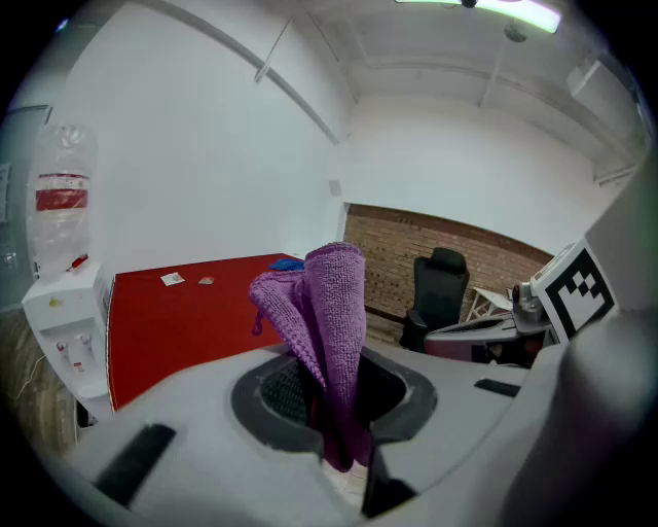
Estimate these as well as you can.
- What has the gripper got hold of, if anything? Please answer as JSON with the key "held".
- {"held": "a purple textured cloth"}
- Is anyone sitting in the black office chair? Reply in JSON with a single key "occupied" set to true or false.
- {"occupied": false}
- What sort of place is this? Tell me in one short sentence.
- It is an indoor room with white walls, a brick section, an office chair and a water dispenser.
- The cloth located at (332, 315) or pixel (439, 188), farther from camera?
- Out of the cloth located at (332, 315) and pixel (439, 188), the one further from the camera is pixel (439, 188).
